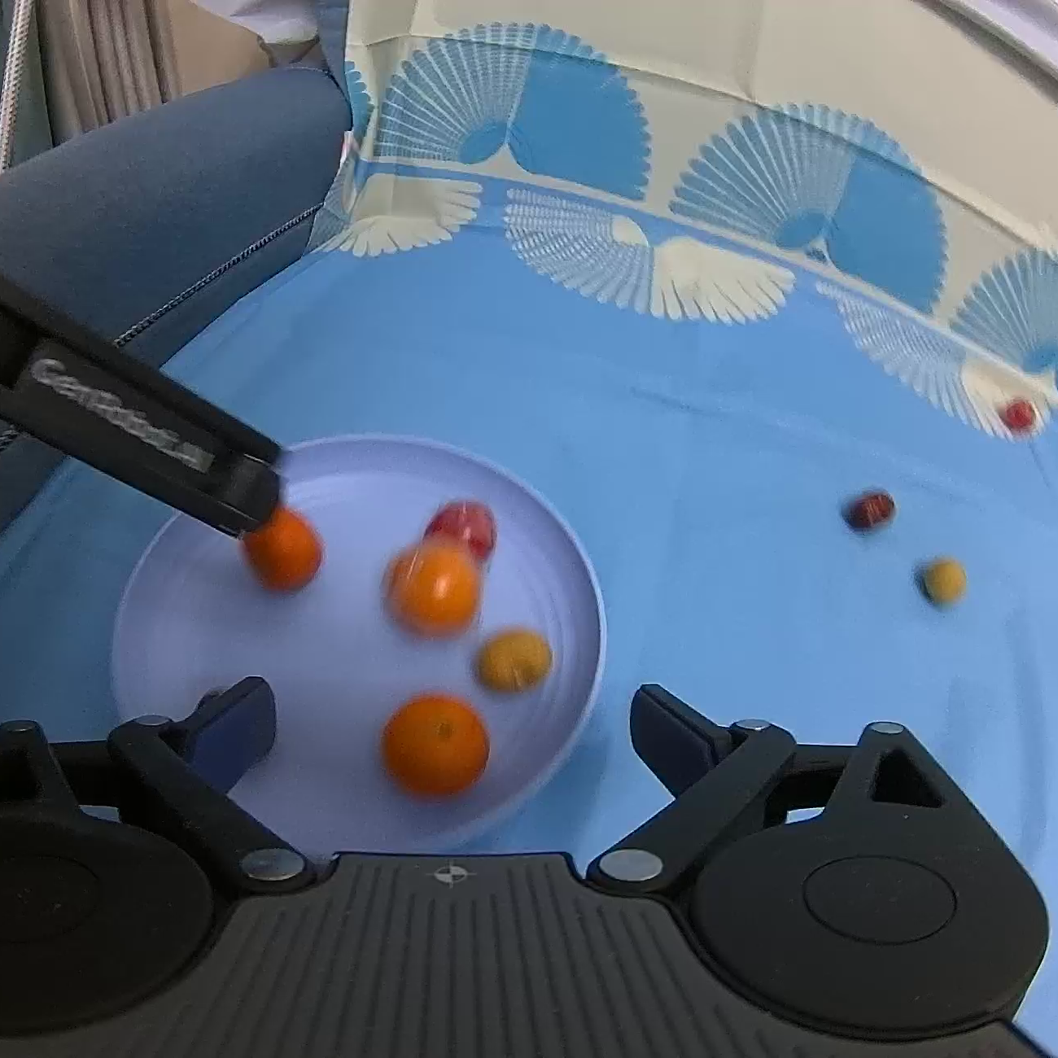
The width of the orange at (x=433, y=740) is 37 mm.
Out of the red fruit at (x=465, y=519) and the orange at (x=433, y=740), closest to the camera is the orange.
